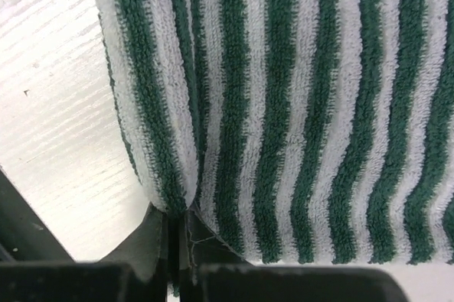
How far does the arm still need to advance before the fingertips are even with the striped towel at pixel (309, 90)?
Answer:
roughly 0.7 inches
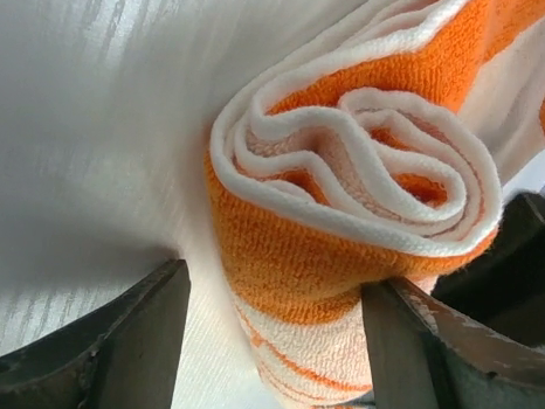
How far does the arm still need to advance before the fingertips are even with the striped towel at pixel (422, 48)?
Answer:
roughly 1.3 inches
